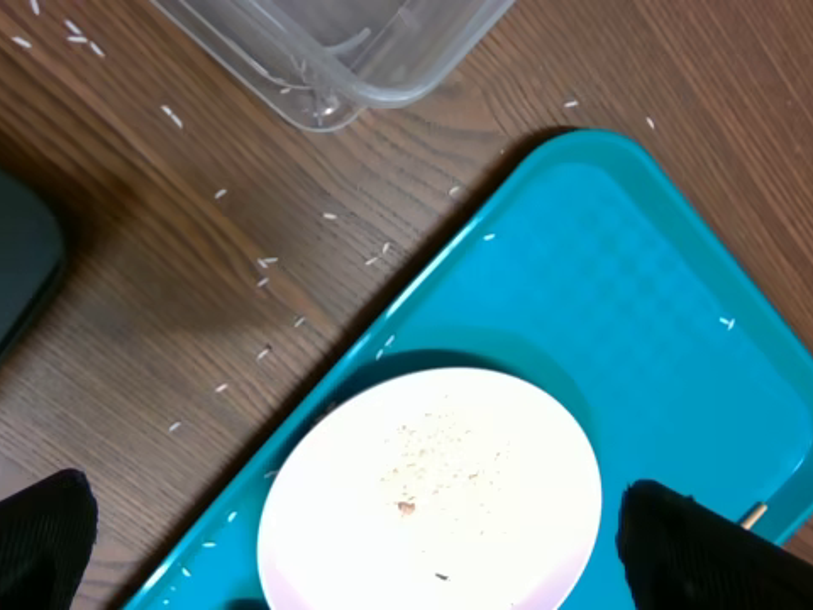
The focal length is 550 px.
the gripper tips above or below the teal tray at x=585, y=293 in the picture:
below
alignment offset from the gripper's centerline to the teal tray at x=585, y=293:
right by 121 millimeters and down by 51 millimeters
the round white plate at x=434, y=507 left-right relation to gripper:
right
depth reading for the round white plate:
300 millimeters
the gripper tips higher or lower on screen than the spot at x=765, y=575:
higher
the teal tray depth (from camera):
294 millimeters
